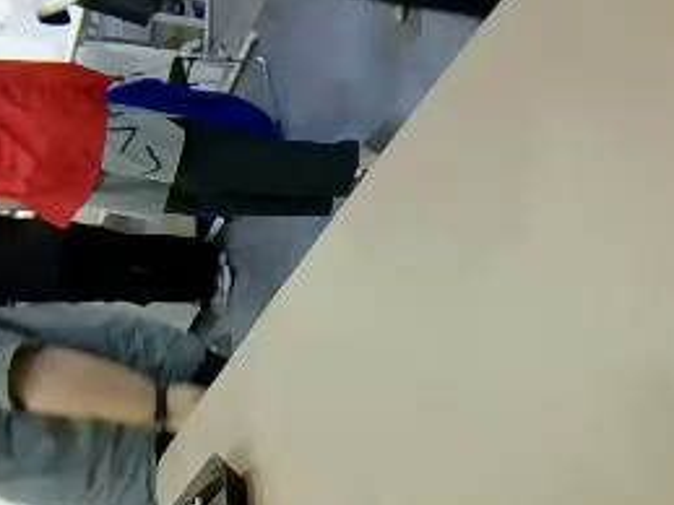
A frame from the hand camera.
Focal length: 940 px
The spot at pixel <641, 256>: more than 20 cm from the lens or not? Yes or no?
yes
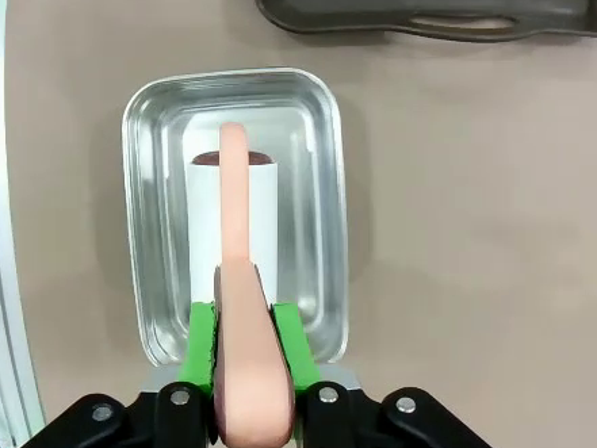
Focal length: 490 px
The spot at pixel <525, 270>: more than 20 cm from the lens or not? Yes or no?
yes
